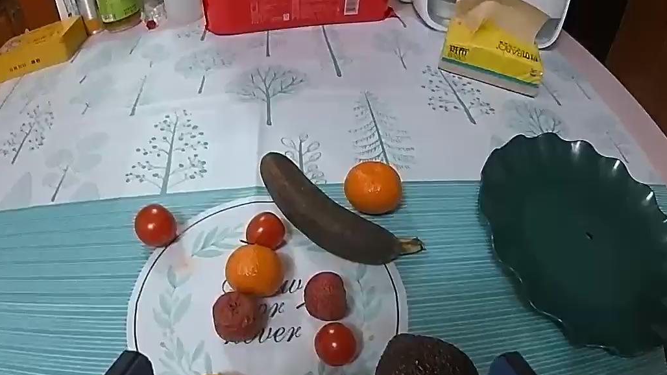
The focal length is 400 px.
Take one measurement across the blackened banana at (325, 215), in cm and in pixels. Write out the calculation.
Actual span: about 13.1 cm
Opposite edges: (258, 173), (395, 259)
Apparent span = sqrt((395 - 258)^2 + (259 - 173)^2) = 162 px
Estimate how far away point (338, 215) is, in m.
0.289
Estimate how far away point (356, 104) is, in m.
0.423
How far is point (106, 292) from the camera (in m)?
0.284
